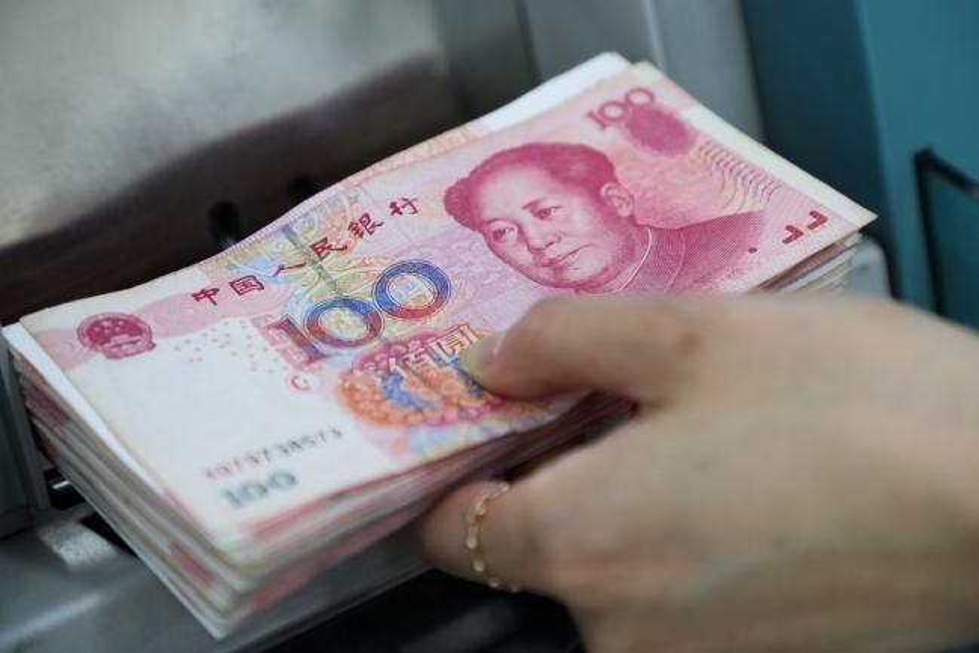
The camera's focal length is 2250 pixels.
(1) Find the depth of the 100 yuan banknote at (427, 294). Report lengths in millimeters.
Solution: 448 mm
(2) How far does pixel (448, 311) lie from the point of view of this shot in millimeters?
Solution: 444 mm
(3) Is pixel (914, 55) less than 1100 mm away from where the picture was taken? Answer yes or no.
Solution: yes
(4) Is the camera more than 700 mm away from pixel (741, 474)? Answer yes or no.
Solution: no
